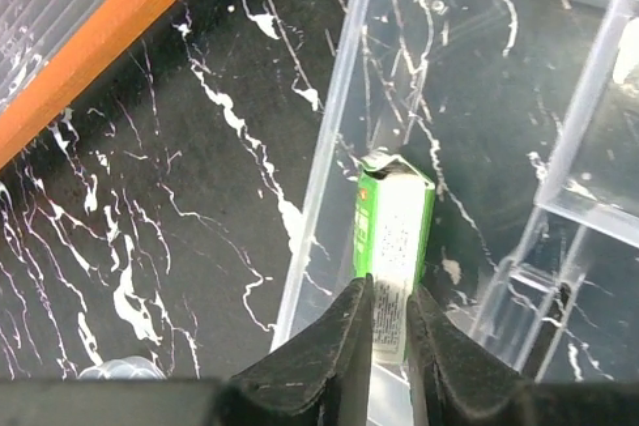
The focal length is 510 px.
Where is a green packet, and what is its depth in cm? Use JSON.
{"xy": [393, 231], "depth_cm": 14.2}
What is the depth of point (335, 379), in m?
0.079
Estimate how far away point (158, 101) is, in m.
0.231
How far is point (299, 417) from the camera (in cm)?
4.6
